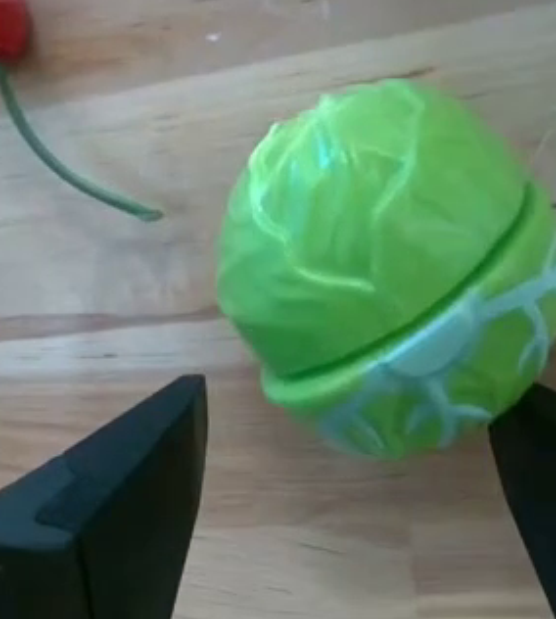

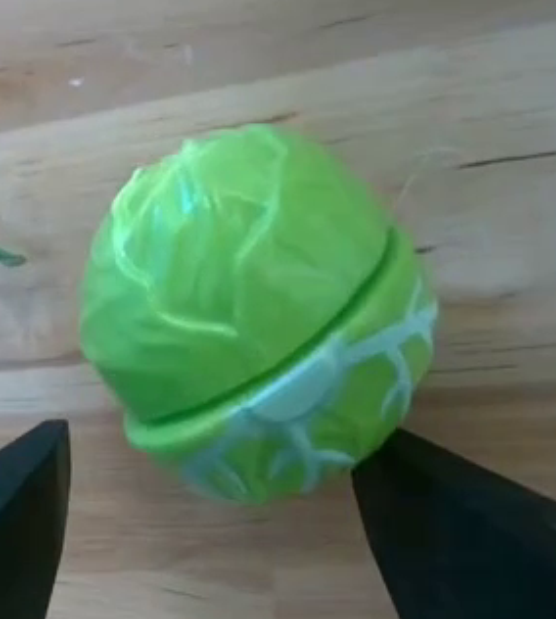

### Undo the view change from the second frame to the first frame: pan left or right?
right

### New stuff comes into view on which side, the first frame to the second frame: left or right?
right

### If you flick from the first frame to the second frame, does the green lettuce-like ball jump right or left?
left

